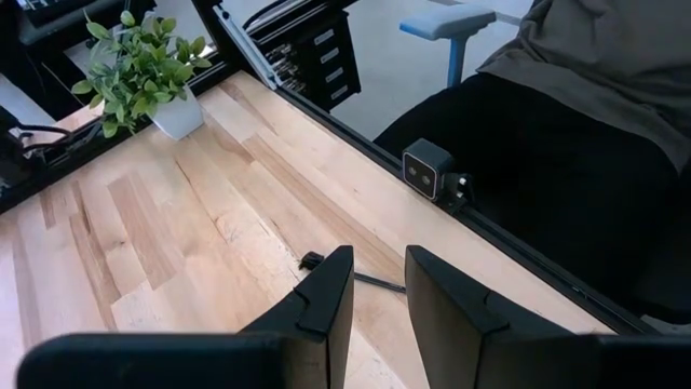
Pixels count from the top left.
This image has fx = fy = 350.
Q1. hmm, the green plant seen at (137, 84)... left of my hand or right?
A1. left

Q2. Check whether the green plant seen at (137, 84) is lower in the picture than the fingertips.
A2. no

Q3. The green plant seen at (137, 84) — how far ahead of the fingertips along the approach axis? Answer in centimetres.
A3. approx. 34.9 cm

